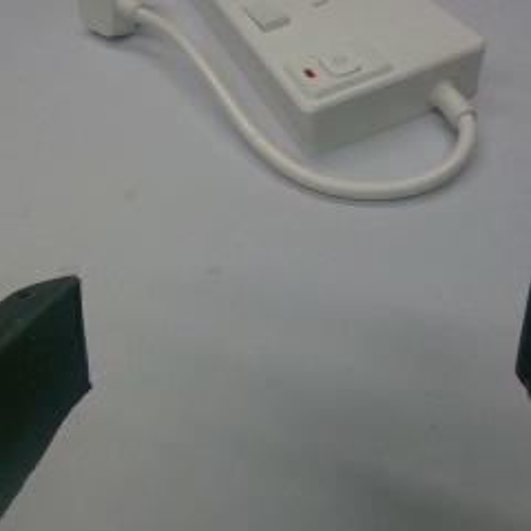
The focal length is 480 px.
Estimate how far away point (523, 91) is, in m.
0.215
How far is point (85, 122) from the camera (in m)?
0.244
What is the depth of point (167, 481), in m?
0.138
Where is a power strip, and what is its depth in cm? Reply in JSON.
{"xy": [346, 60], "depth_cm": 20.0}
